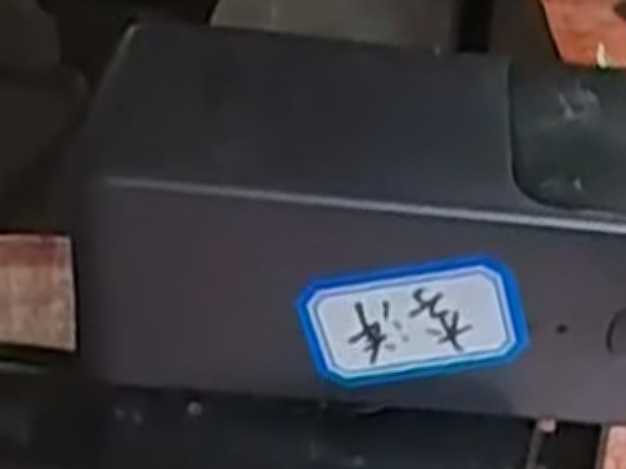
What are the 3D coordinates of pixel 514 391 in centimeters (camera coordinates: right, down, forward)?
(3.6, 2.8, 24.0)

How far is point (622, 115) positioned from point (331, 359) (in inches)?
2.70

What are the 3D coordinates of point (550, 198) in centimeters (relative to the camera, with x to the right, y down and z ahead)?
(3.9, -0.6, 21.8)

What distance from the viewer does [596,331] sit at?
9.02 inches

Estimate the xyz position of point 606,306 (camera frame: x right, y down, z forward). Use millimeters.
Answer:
(50, 13, 226)

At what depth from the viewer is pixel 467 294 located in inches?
8.96

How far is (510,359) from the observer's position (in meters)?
0.236

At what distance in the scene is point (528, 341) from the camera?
23.3 cm

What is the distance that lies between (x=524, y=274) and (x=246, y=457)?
5.9 centimetres

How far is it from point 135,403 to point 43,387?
0.202 ft

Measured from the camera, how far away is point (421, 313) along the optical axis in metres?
0.231

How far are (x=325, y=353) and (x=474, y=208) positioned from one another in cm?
4.0

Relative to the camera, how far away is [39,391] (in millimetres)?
303

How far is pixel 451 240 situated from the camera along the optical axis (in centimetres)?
22.1

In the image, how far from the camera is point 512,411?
0.243 metres

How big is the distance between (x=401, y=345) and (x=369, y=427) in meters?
0.019

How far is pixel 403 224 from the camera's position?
221mm
